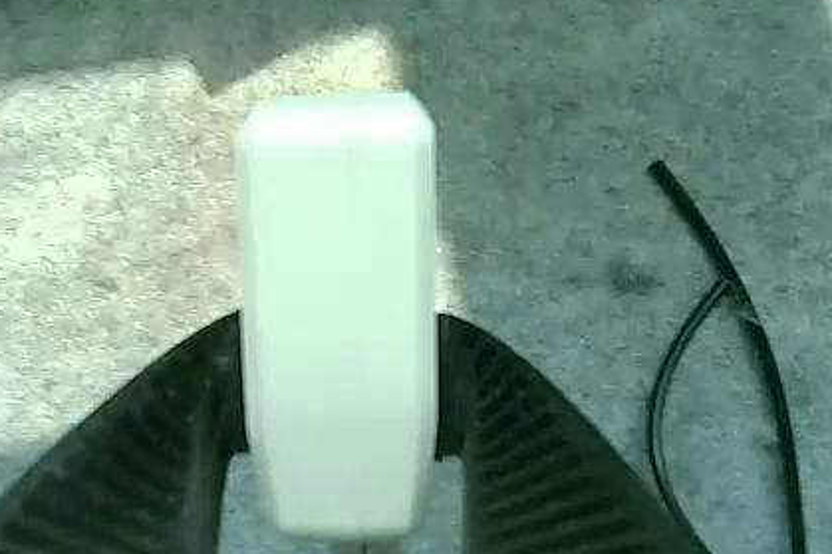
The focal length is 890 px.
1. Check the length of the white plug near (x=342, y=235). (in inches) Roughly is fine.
2 inches.
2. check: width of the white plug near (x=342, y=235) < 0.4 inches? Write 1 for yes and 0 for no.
0
